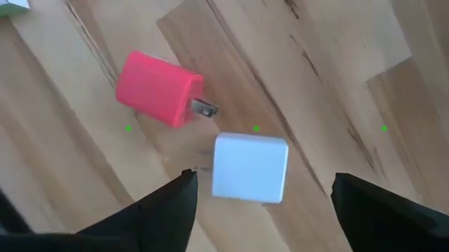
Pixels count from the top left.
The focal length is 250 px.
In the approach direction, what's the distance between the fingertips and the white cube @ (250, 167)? approximately 3.4 cm
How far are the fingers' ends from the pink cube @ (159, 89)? approximately 7.8 cm
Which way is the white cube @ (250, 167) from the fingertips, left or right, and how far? 0.7 cm left
